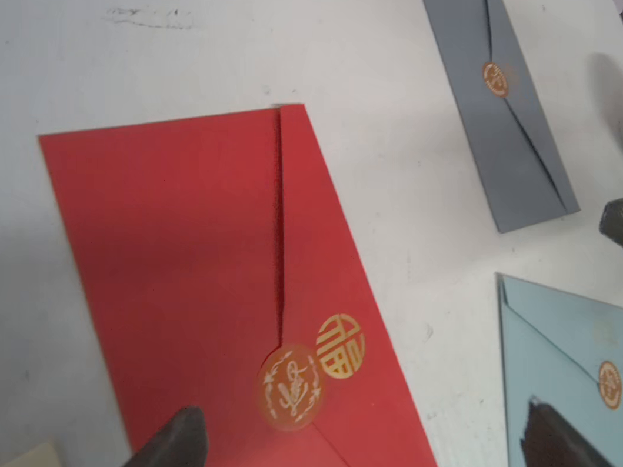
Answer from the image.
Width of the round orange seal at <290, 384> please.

1.1 inches

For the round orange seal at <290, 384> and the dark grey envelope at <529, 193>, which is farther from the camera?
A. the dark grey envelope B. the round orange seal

A

